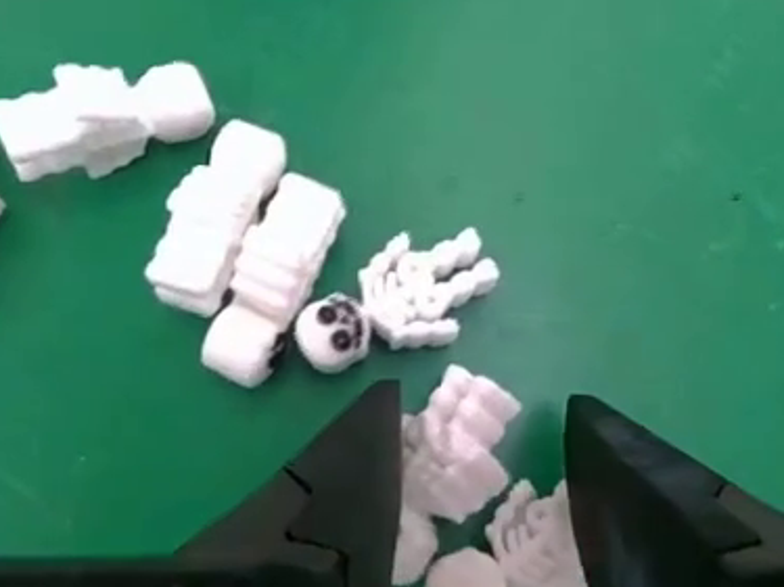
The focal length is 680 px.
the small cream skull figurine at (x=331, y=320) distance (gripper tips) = 0.03 meters
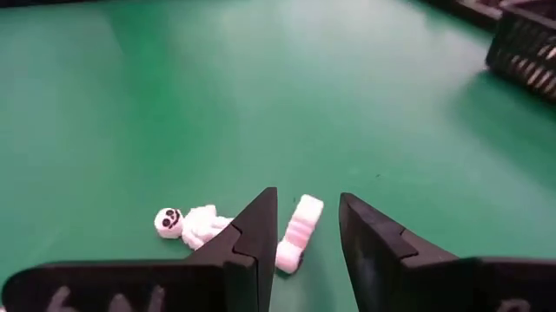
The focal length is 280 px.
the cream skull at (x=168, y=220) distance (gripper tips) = 0.06 meters
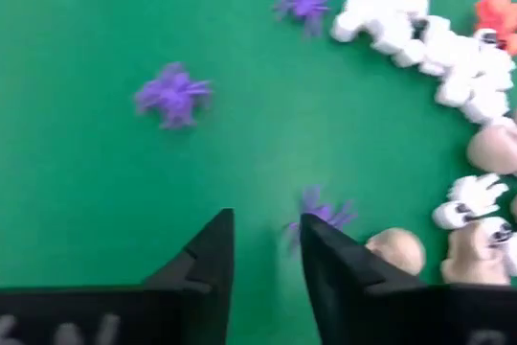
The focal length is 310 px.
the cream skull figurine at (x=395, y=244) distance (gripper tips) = 0.06 meters
